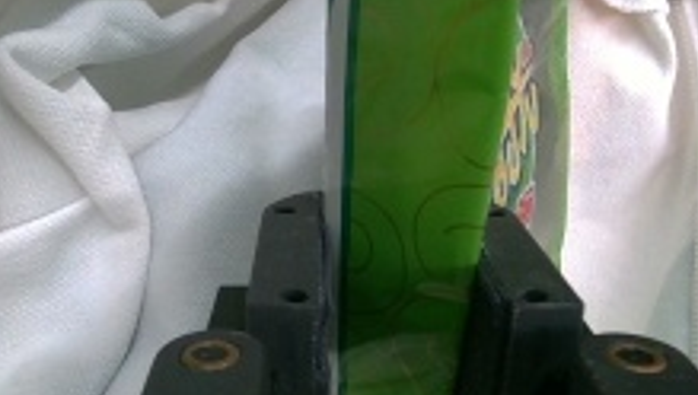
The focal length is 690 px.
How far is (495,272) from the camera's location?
3.42 inches

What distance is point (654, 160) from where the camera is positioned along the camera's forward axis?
7.63 inches

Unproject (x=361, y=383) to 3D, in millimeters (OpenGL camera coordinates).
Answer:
(2, -26, -94)

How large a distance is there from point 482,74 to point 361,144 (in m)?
0.016

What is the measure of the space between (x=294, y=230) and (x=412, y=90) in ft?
0.102

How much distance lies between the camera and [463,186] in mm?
83

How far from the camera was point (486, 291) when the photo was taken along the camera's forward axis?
84mm

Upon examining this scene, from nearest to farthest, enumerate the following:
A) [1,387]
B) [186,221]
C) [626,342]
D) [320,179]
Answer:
[626,342] → [1,387] → [186,221] → [320,179]

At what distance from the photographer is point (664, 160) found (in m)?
0.193

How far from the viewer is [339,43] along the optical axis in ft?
0.261

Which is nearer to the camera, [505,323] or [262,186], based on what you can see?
[505,323]

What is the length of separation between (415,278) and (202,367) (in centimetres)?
3.0

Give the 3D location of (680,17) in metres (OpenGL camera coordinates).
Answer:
(0.090, 0.049, -0.194)

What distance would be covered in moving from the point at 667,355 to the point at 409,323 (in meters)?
0.031

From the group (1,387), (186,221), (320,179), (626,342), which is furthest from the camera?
(320,179)

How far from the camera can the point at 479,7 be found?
0.076 metres

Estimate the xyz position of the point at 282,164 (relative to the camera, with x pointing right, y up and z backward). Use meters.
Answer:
(-0.016, 0.008, -0.170)

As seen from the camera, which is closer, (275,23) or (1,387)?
(1,387)

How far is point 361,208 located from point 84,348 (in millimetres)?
77

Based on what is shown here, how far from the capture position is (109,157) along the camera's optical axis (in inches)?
5.73

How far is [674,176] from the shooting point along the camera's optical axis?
19.0 cm

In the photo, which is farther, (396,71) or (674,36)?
(674,36)
